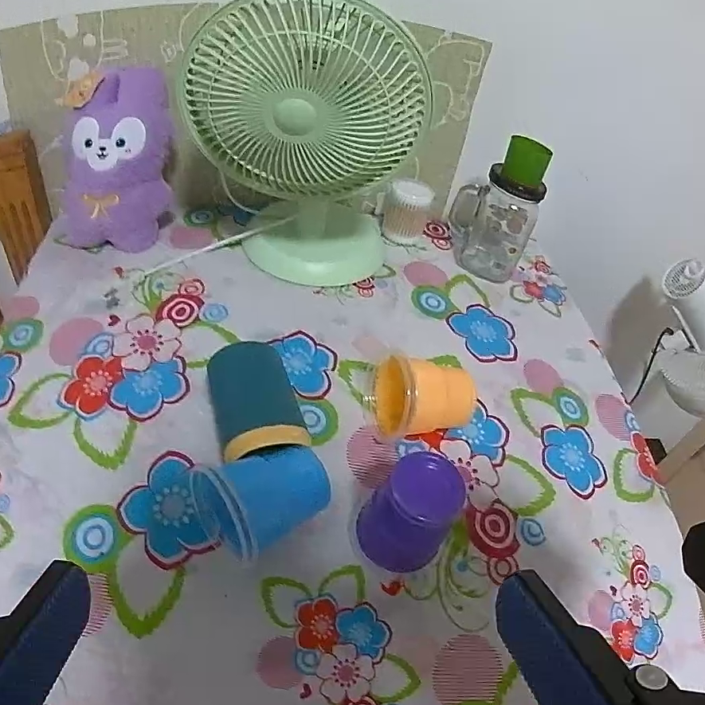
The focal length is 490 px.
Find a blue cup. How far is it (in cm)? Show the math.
Position in the image: (252, 500)
Opposite edges: (252, 454), (274, 542)
Size in pixels = √((274 − 252)² + (542 − 454)²) = 91 px
True size ≈ 6.1 cm
Depth = focal length × true size ÷ size in pixels = 490 × 6.1 ÷ 91 = 32.8 cm
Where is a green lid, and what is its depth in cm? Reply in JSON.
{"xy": [526, 162], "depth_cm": 44.5}
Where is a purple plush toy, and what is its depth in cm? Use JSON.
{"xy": [119, 133], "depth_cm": 44.9}
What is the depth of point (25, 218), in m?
0.540
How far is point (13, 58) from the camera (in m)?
0.396
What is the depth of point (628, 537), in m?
0.376
